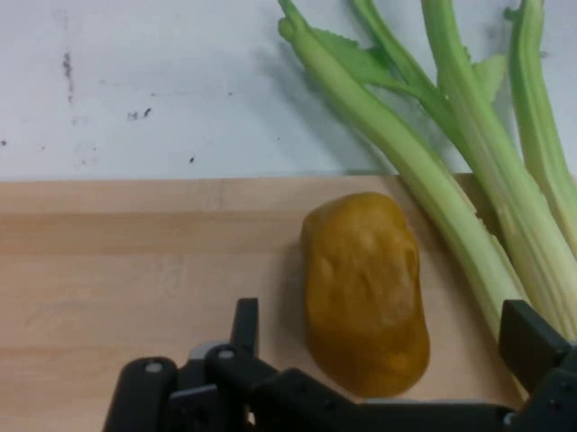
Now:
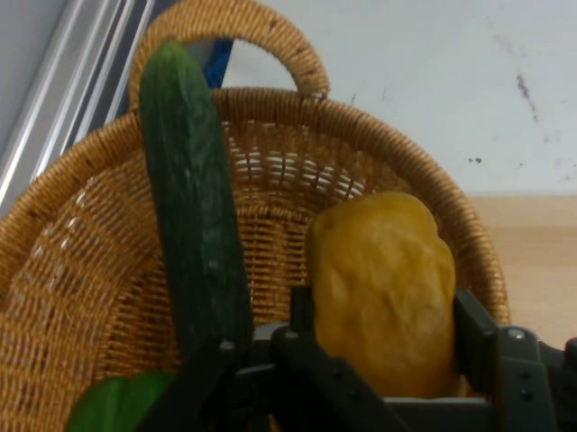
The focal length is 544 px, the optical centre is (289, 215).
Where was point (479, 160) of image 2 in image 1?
[4, 142]
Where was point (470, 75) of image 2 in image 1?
[19, 50]
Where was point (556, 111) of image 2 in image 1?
[92, 91]
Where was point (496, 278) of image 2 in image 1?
out of view
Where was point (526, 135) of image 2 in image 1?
[56, 116]
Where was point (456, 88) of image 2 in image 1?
[2, 64]
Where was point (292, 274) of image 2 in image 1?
out of view
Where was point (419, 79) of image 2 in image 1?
out of view
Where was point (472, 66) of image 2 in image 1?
[24, 40]
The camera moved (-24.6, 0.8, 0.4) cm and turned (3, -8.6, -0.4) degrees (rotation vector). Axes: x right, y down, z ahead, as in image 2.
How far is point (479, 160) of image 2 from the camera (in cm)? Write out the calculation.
In image 1: (4, 142)
Lens distortion: small
Without the rotation = (4, 142) rotated by (-3, 8.6, 0.4) degrees = (103, 173)
Disparity in x = 103 - 479 = -376 px
Pixels from centre = 103 - 289 = -186 px
Depth = (focal length * move right - pixels from centre * move ahead) / disparity = (544 * (-24.6) - (-186) * 0.4) / (-376) = (-13382.4 - (-74.4)) / (-376) = -13308 / (-376) = 35.4 cm
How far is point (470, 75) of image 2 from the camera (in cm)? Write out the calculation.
In image 1: (19, 50)
Lens distortion: small
Without the rotation = (19, 50) rotated by (-3, 8.6, 0.4) degrees = (118, 88)
Disparity in x = 118 - 470 = -352 px
Pixels from centre = 118 - 289 = -171 px
Depth = (focal length * move right - pixels from centre * move ahead) / disparity = (544 * (-24.6) - (-171) * 0.4) / (-352) = (-13382.4 - (-68.4)) / (-352) = -13314 / (-352) = 37.8 cm
